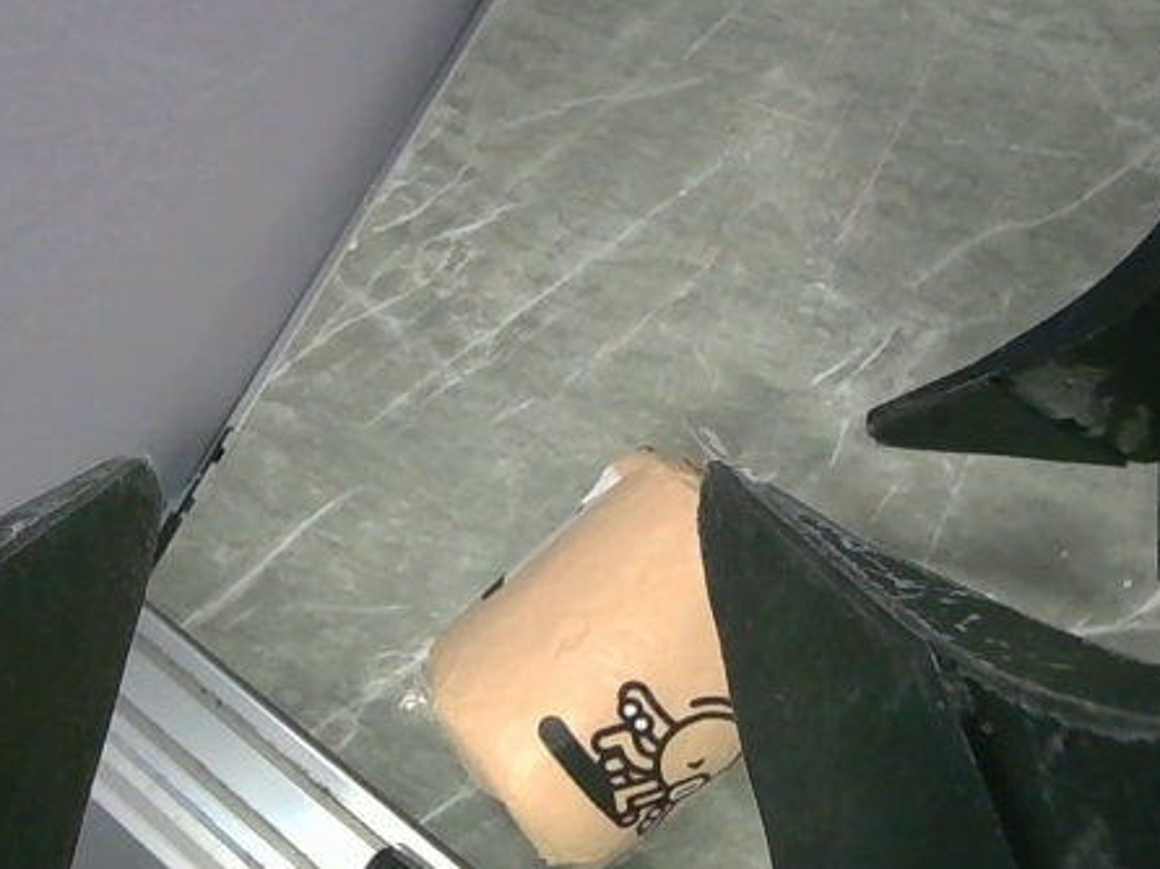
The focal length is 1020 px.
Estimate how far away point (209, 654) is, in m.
0.481
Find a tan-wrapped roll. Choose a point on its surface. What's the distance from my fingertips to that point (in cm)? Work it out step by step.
Where the fingertips would meet: pixel (473, 487), depth ≈ 14.9 cm
Tan-wrapped roll: pixel (581, 688), depth ≈ 32.6 cm
Forward = object depth - fingertip depth = 32.6 - 14.9 = 17.7 cm
Right of the fingertips ≈ 3.6 cm
Down from the fingertips ≈ 8.7 cm
Total distance = sqrt(forward^2 + right^2 + down^2) = sqrt(17.7^2 + 3.6^2 + 8.7^2) = 20.0 cm
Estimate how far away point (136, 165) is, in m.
0.370
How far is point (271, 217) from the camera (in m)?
0.461
